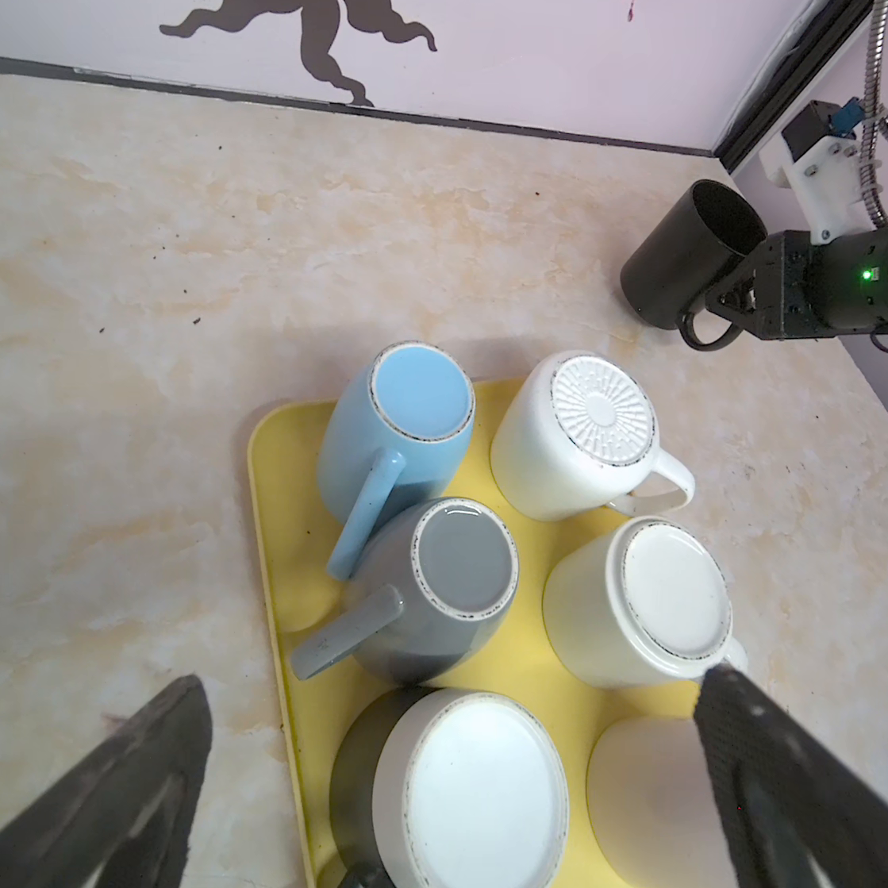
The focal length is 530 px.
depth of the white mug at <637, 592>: 28.8 cm.
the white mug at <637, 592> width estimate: 10.8 cm.
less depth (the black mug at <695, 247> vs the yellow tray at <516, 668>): The yellow tray.
